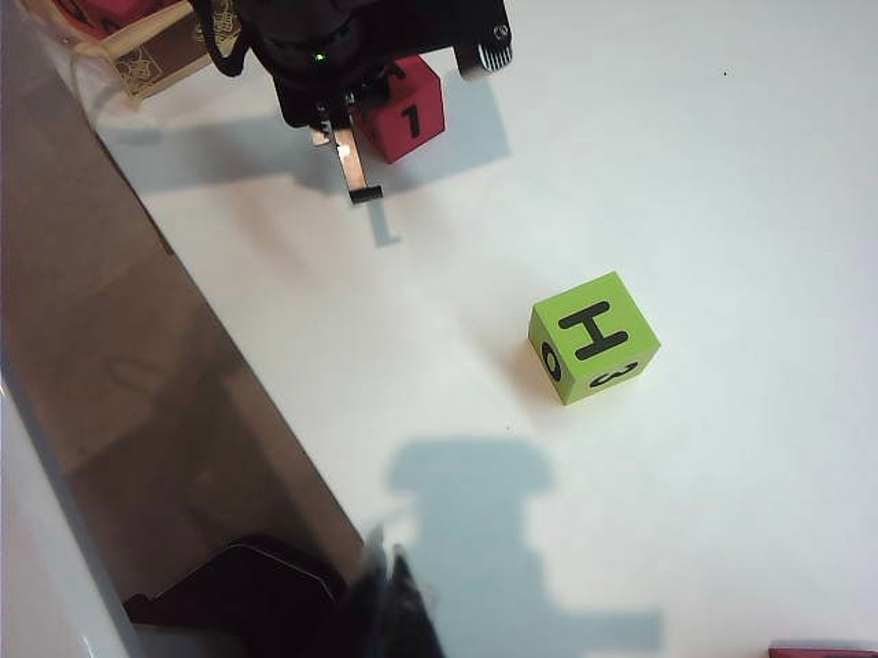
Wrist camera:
In the displayed image, does the green block near (593, 339) lie down or up relative to the red block near (409, 119)?
Answer: down
What lateral direction should the gripper take to retreat from the green block near (593, 339)?
Answer: left
From the camera's view, to reach the red block near (409, 119), which way must the green block near (593, 339) travel horizontally?
Answer: left
